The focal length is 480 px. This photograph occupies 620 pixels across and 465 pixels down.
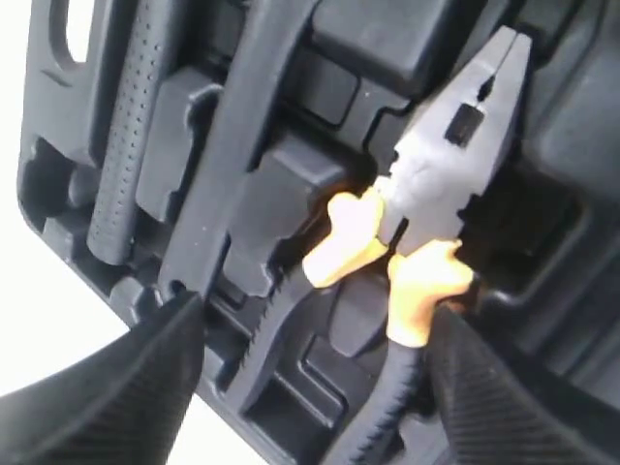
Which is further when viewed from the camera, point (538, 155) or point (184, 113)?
point (184, 113)

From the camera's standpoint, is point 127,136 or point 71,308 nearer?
point 127,136

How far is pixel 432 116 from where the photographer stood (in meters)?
0.124

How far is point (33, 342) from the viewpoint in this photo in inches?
13.85

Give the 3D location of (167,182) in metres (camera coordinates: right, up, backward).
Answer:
(-0.052, 0.011, -0.175)

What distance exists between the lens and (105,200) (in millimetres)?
199

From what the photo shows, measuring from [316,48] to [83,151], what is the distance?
10.9 centimetres

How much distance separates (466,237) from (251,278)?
7.1 centimetres

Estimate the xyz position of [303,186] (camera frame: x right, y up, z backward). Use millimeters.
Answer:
(-2, 8, -144)

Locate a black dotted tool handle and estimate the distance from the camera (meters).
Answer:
(131,145), 0.183 meters

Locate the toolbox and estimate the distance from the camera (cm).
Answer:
[387,40], 11.8 cm

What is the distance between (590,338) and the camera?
10.8 cm

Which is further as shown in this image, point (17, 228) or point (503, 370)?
point (17, 228)

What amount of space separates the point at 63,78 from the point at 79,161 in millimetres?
33

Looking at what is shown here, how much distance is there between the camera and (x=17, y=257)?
332 mm

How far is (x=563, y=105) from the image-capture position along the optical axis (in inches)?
3.92

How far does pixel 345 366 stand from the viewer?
7.12 inches

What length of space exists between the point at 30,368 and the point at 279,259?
30.7cm

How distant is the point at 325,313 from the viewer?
6.81 inches

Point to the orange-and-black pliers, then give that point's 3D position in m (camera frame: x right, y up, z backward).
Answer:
[426,185], at (0.032, 0.008, -0.129)
